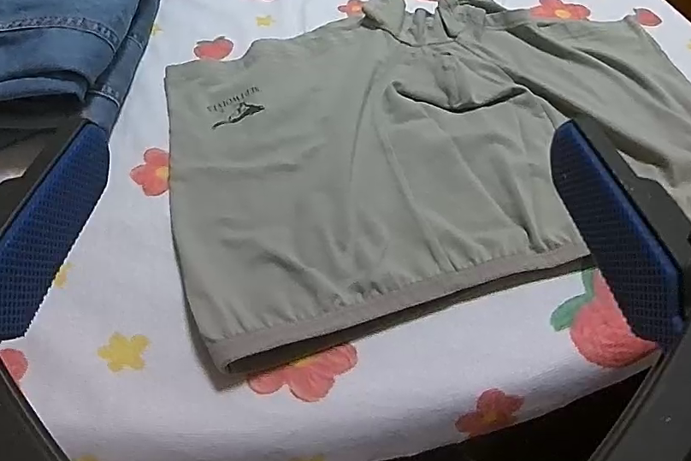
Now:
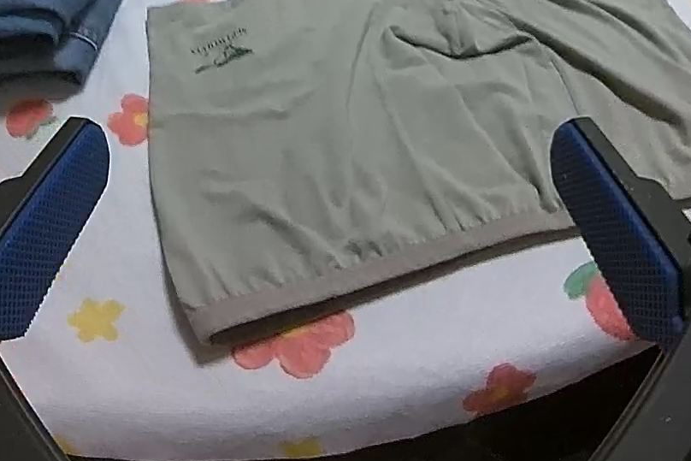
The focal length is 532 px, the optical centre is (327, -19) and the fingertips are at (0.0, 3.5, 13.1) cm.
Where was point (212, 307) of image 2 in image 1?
[230, 340]
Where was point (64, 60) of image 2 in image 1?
[90, 116]
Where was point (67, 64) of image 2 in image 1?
[93, 120]
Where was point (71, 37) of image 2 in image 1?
[95, 95]
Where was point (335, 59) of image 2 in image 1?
[341, 115]
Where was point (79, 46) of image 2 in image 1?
[102, 103]
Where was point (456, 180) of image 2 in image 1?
[452, 226]
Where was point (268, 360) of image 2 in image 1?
[279, 386]
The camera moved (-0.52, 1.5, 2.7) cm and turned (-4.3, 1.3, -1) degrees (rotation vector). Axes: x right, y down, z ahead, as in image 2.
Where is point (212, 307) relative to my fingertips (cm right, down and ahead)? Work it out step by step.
Same point in image 1: (230, 340)
Lens distortion: too large to triangulate
Depth by eye ≈ 18.0 cm
Right of the camera ≈ -4.6 cm
Down from the camera ≈ 13.0 cm
From the fingertips = (right, down, depth) - fingertips = (-4.6, 13.0, 18.0) - (0.0, 3.5, 13.1) = (-4.6, 9.5, 4.9) cm
Would the fingertips close on that exact spot? no
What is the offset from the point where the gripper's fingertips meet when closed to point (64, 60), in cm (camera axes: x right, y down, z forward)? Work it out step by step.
Same point in image 1: (90, 116)
Lens distortion: large, but it mostly cancels out here
Corrected for the turn = (90, 116) rotated by (4.3, -1.3, 1) degrees = (77, 71)
Disparity in x = 77 - 64 = 13 px
Pixels from centre = 77 - 327 = -250 px
Depth = (focal length * move right - pixels from centre * move ahead) / disparity = (532 * (-0.52) - (-250) * 2.7) / 13 = (-276.64 - (-675)) / 13 = 398.36 / 13 = 30.6 cm
Right of the camera ≈ -16.8 cm
Down from the camera ≈ 5.0 cm
From the fingertips = (right, down, depth) - fingertips = (-16.8, 5.0, 30.6) - (0.0, 3.5, 13.1) = (-16.8, 1.5, 17.5) cm
Would the fingertips close on that exact spot? no
